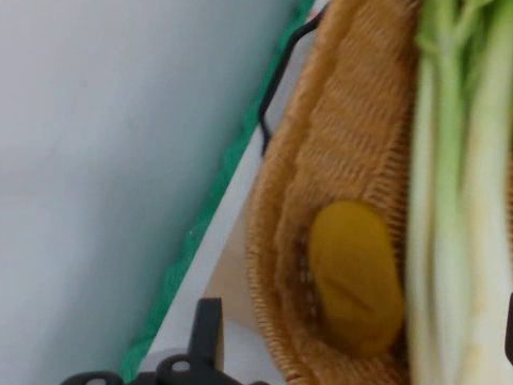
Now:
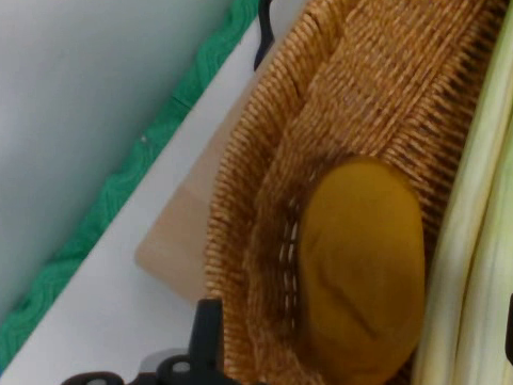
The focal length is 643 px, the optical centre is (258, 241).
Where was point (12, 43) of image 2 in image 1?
[88, 176]
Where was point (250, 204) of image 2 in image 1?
[271, 241]
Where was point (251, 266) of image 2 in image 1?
[281, 284]
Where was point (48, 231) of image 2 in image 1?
[126, 320]
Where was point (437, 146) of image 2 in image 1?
[397, 185]
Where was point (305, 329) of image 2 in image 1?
[324, 317]
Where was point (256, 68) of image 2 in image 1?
[263, 156]
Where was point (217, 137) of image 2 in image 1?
[244, 209]
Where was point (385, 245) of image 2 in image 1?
[365, 251]
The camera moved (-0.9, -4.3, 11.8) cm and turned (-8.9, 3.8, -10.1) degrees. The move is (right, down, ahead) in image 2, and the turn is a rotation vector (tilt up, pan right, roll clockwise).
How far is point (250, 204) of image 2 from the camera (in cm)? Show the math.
Same point in image 1: (271, 241)
Lens distortion: small
Without the rotation = (271, 241) rotated by (8.9, -3.8, 10.1) degrees = (237, 139)
Parallax in y = 139 - 204 = -65 px
Pixels from centre = 139 - 241 = -102 px
Depth = (focal length · move down - pixels from centre · move ahead) / parallax = (643 · (-4.3) - (-102) · 11.8) / (-65) = (-2764.9 - (-1203.6)) / (-65) = -1561.3 / (-65) = 24.0 cm
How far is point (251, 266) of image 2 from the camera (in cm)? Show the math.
Same point in image 1: (281, 284)
Lens distortion: small
Without the rotation = (281, 284) rotated by (8.9, -3.8, 10.1) degrees = (239, 184)
Parallax in y = 184 - 266 = -82 px
Pixels from centre = 184 - 241 = -57 px
Depth = (focal length · move down - pixels from centre · move ahead) / parallax = (643 · (-4.3) - (-57) · 11.8) / (-82) = (-2764.9 - (-672.6)) / (-82) = -2092.3 / (-82) = 25.5 cm
